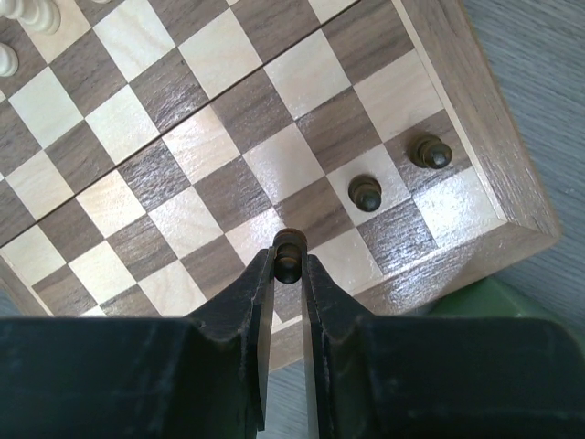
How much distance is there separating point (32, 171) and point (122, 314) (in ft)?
0.302

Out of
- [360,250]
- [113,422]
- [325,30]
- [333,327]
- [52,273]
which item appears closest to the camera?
[113,422]

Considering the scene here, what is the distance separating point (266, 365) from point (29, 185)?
17.2cm

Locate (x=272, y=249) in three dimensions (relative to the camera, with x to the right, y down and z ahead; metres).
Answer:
(-0.009, 0.013, 0.149)

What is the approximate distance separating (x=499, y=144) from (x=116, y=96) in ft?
0.597

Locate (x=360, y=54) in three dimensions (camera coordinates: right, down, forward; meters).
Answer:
(0.029, -0.072, 0.156)

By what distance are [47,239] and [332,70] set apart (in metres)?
0.179

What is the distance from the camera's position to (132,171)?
18.3cm

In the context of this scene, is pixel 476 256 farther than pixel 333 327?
Yes

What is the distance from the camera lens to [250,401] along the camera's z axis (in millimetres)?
73

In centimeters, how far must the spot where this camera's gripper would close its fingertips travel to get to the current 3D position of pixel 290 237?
1.1

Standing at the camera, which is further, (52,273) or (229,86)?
(52,273)

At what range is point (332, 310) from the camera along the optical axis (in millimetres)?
85

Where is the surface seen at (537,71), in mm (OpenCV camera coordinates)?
(119, -72, 173)

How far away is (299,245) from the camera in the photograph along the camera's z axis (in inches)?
5.91

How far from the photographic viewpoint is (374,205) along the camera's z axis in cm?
14.7

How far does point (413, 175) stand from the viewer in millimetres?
168

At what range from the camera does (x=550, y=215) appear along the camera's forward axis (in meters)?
0.166

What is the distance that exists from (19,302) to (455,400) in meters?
0.259

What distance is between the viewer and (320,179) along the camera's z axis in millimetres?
173

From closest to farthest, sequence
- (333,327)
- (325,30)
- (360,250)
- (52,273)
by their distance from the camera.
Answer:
(333,327) < (325,30) < (360,250) < (52,273)

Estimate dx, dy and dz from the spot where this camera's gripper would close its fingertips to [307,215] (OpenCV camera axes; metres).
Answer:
(0.010, -0.020, 0.030)

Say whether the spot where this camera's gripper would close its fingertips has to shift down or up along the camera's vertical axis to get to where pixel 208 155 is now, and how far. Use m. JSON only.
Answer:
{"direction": "up", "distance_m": 0.049}

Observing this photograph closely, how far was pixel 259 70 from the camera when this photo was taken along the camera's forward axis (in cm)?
16.3

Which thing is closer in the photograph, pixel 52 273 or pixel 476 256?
pixel 476 256

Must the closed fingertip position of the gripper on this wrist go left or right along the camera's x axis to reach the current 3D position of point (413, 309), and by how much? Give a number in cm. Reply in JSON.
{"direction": "right", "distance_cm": 6.5}

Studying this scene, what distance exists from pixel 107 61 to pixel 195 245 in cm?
9.9
